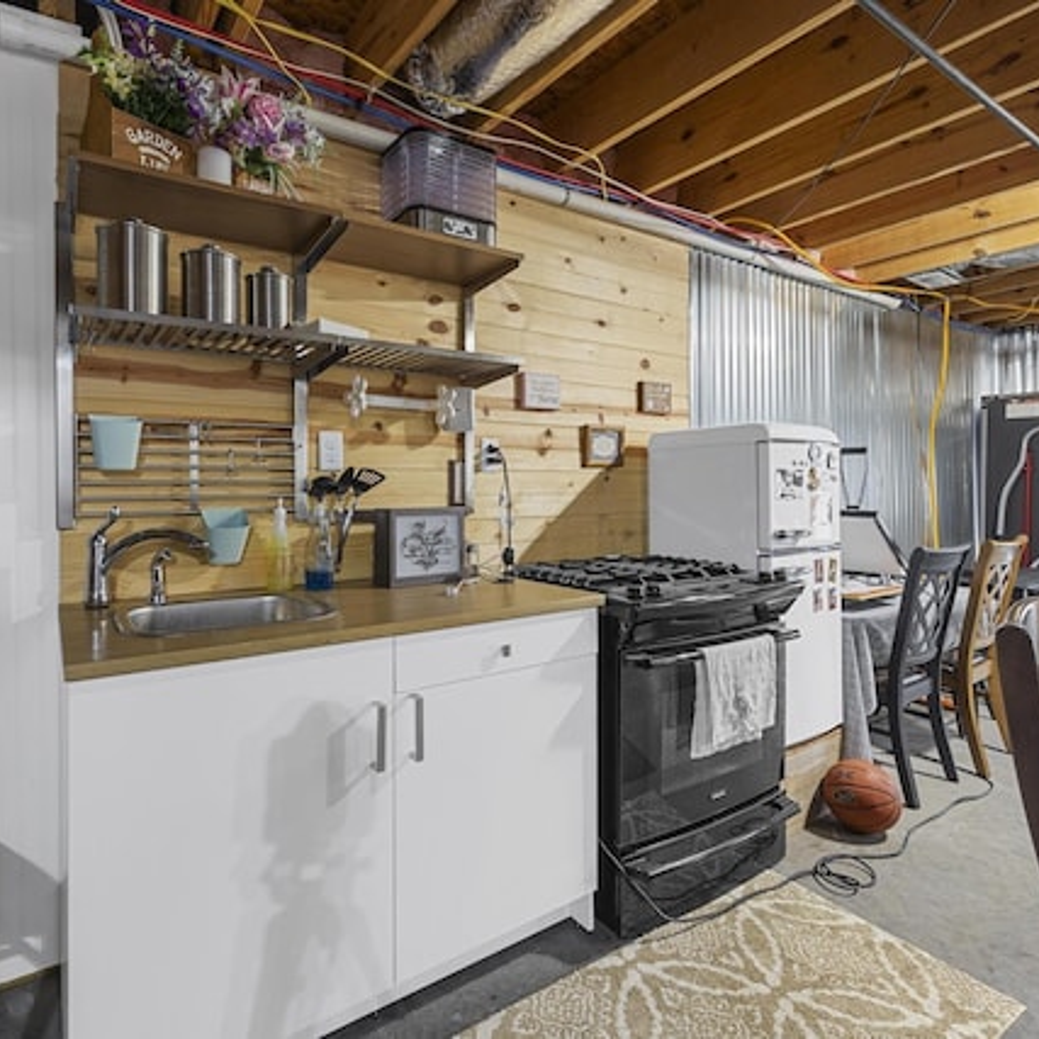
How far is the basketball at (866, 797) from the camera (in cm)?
246.5
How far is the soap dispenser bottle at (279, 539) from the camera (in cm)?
210.9
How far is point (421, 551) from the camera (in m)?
2.234
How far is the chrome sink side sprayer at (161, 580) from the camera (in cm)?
190.4
